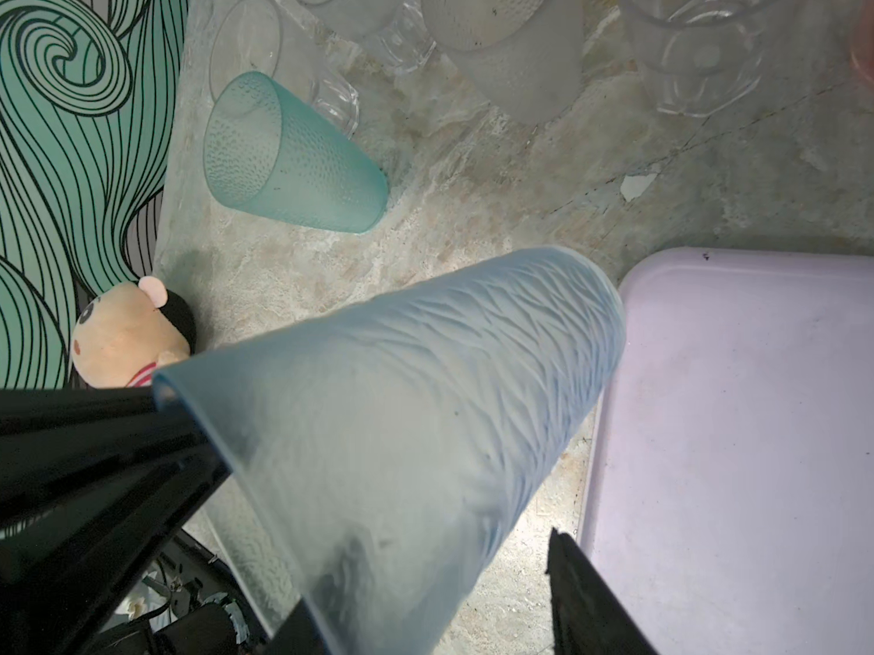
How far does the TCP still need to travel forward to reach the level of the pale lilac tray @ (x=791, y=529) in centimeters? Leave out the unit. 7.4
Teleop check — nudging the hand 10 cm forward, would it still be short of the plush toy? yes
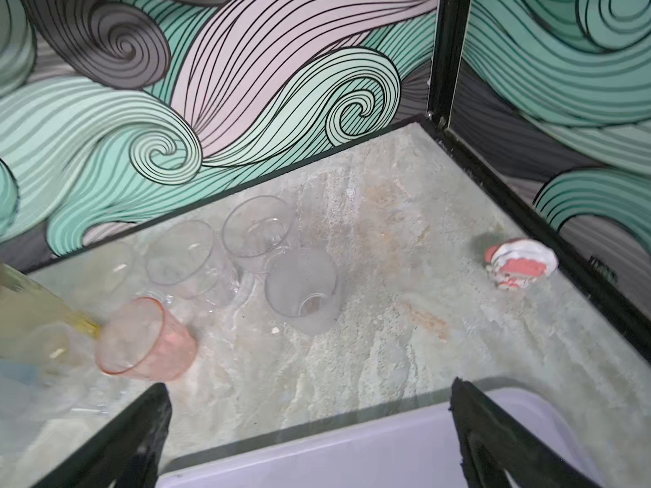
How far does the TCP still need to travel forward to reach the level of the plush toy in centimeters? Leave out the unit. 16.2
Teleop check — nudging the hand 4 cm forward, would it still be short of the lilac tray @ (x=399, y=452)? yes
